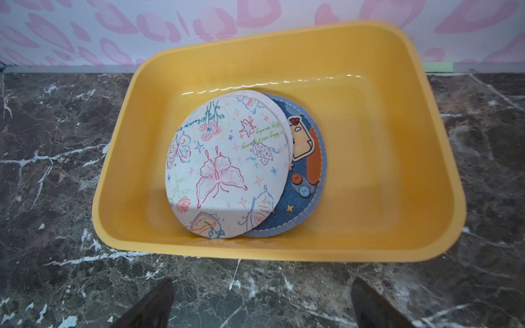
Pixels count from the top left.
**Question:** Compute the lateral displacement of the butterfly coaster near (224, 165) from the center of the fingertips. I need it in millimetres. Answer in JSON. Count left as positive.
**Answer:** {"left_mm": 54}

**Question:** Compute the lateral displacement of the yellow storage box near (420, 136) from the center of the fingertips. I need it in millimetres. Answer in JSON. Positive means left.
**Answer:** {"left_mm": -155}

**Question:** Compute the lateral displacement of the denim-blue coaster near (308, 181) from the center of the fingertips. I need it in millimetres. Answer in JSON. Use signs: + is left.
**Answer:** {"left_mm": -53}

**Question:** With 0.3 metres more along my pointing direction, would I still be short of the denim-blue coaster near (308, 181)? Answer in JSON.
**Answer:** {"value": false}

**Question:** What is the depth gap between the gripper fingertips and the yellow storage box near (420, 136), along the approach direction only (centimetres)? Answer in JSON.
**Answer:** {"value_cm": 11.7}

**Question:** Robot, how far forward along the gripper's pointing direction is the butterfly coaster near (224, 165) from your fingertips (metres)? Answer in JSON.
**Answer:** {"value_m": 0.154}

